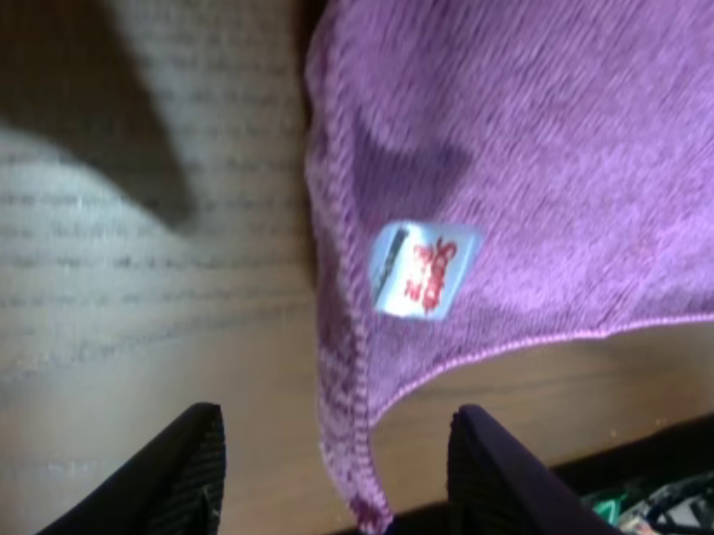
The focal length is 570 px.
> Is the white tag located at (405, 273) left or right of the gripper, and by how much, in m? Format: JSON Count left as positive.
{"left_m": -0.017}
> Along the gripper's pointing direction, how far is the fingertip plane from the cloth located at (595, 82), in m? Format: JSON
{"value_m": 0.036}
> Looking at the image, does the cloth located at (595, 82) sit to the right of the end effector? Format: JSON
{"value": true}
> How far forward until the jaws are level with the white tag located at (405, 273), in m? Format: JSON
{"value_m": 0.035}
